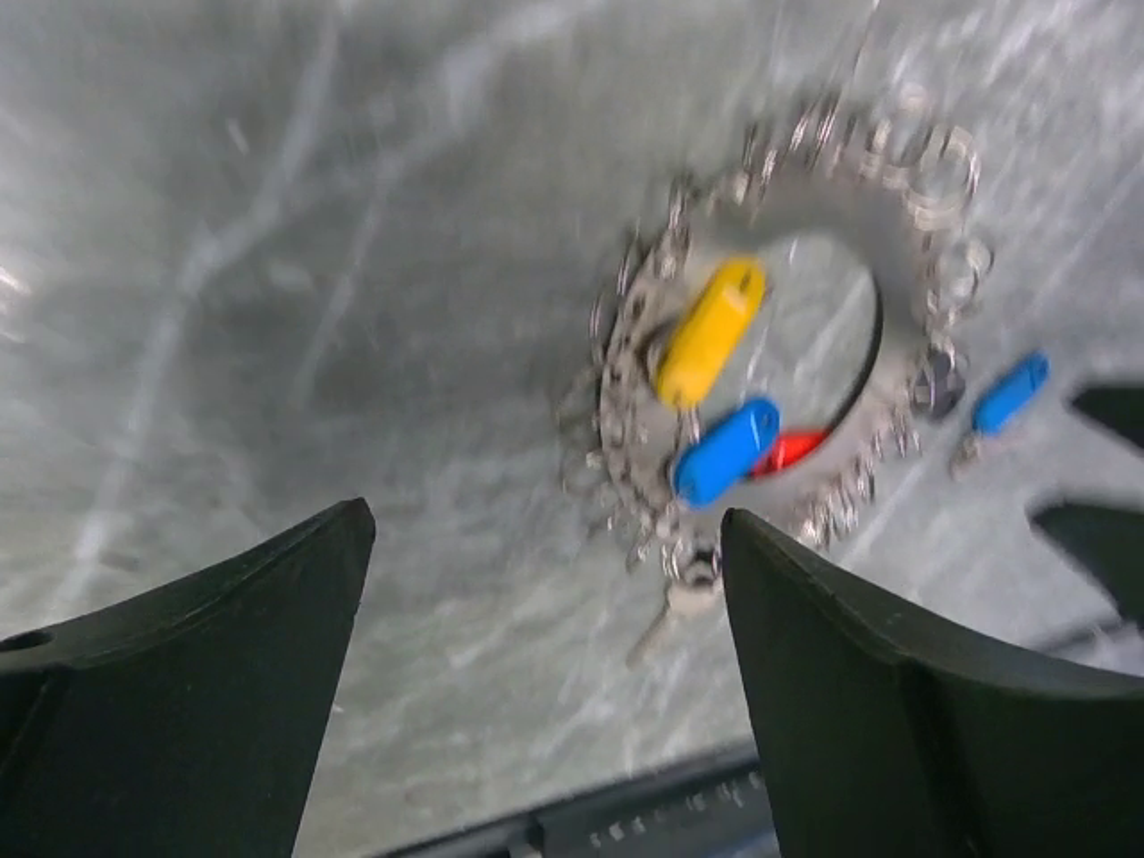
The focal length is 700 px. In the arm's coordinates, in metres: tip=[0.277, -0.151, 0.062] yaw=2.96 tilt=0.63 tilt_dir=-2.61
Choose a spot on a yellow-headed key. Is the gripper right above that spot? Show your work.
Yellow-headed key: pixel (701, 347)
Spot straight below the gripper: (458, 421)
Offset right in the picture ≈ 0.071 m
Offset up in the picture ≈ 0.012 m
Picture right, in the arm's axes = (cos(yaw), sin(yaw)) = (cos(2.96), sin(2.96)) = (-0.984, 0.181)
Picture up, in the arm's axes = (-sin(yaw), cos(yaw)) = (-0.181, -0.984)
Move = offset right · picture right + offset up · picture up = 0.071 · (-0.984, 0.181) + 0.012 · (-0.181, -0.984) = (-0.072, 0.001) m
New position = tip + move = (0.277, -0.151) + (-0.072, 0.001) = (0.205, -0.150) m
Length of the move = √((-0.072)² + 0.001²) = 0.072 m
Lined up (within 0.02 m)? 0.072 ≥ 0.02, so no
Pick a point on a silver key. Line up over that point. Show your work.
Silver key: pixel (689, 599)
Spot straight below the gripper: (458, 421)
Offset right in the picture ≈ 0.089 m
Offset up in the picture ≈ -0.101 m
Picture right, in the arm's axes = (cos(yaw), sin(yaw)) = (cos(2.96), sin(2.96)) = (-0.984, 0.181)
Picture up, in the arm's axes = (-sin(yaw), cos(yaw)) = (-0.181, -0.984)
Move = offset right · picture right + offset up · picture up = 0.089 · (-0.984, 0.181) + (-0.101) · (-0.181, -0.984) = (-0.069, 0.115) m
New position = tip + move = (0.277, -0.151) + (-0.069, 0.115) = (0.208, -0.036) m
Length of the move = √((-0.069)² + 0.115²) = 0.134 m
Already lined up (within 0.02 m)? 0.134 ≥ 0.02, so no
